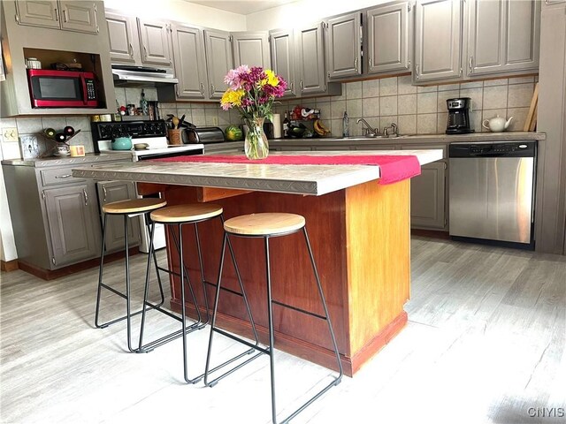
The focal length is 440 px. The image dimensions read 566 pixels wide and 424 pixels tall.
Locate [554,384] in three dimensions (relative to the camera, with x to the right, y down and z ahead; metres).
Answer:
(1.12, 0.71, 1.80)

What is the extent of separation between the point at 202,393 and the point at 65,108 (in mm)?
2811

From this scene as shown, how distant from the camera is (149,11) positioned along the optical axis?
467cm

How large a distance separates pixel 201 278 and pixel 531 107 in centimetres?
305

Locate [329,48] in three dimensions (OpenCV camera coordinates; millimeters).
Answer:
(498, -1760, 4680)

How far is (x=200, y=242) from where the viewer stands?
2.55 m

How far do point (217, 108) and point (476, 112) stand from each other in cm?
299

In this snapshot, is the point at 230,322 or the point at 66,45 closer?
the point at 230,322

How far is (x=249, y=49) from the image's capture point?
16.9 ft

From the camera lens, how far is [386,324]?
222cm

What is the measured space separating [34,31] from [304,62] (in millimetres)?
2685

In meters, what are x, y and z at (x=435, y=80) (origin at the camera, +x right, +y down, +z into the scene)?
(1.41, -1.21, 4.03)

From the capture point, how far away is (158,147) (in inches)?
165

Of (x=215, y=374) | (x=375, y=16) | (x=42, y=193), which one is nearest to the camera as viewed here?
(x=215, y=374)

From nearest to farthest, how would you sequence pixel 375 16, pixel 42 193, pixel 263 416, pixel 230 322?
pixel 263 416 < pixel 230 322 < pixel 42 193 < pixel 375 16

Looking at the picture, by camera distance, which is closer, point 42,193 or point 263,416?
point 263,416

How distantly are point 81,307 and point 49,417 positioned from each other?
3.94ft

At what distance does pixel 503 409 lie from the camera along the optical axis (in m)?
1.66

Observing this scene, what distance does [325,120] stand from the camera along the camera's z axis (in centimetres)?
530

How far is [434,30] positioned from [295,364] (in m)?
3.28

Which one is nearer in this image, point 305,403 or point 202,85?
point 305,403

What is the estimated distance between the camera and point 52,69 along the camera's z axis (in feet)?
12.2

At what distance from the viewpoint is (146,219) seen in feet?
9.98
